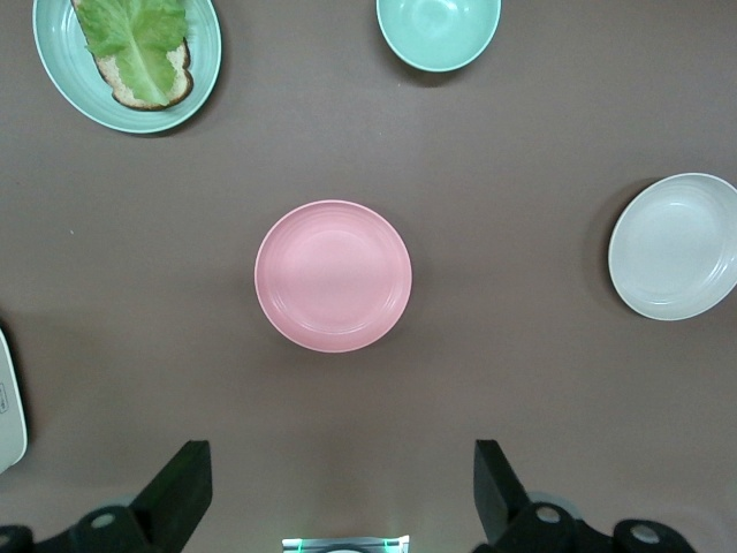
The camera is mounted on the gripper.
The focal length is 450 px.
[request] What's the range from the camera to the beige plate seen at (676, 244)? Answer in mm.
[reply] Close to 593 mm.
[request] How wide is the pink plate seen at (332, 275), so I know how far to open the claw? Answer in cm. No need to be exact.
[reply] Approximately 20 cm.
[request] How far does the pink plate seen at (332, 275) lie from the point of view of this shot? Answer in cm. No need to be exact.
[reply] 58 cm.
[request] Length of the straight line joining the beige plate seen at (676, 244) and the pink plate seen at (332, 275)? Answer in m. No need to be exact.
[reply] That's roughly 0.46 m.
